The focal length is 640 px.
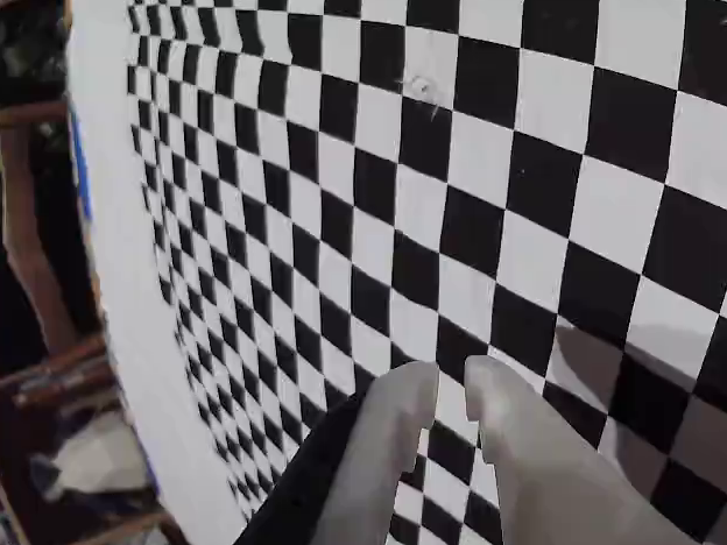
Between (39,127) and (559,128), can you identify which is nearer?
(559,128)

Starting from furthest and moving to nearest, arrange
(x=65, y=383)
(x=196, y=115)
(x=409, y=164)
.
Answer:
(x=65, y=383)
(x=196, y=115)
(x=409, y=164)

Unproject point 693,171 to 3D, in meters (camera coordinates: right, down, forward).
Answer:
(0.064, -0.020, 0.109)

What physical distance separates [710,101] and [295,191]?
6.23 inches

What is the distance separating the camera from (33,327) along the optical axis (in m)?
1.116

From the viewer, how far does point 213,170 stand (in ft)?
0.938

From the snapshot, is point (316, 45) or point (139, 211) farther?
point (139, 211)

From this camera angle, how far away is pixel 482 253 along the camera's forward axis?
16.4cm

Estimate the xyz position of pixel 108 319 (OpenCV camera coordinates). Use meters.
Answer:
(-0.273, 0.050, 0.627)

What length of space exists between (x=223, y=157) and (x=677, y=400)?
213mm

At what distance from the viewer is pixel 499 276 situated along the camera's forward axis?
0.532ft

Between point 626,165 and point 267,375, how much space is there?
22.2cm

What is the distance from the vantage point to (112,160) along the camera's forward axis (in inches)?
17.46

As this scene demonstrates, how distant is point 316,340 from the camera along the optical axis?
0.829 ft

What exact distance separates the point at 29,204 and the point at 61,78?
0.838ft

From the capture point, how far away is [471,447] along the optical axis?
0.193 metres

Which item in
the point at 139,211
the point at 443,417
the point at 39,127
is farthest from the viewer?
the point at 39,127

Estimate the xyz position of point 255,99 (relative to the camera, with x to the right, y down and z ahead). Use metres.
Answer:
(-0.042, -0.066, 0.236)

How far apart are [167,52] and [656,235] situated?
26.8 centimetres

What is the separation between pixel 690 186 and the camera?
0.111m

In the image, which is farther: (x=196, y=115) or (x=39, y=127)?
(x=39, y=127)

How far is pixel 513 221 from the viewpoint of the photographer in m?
0.153

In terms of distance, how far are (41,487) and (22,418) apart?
0.165 meters
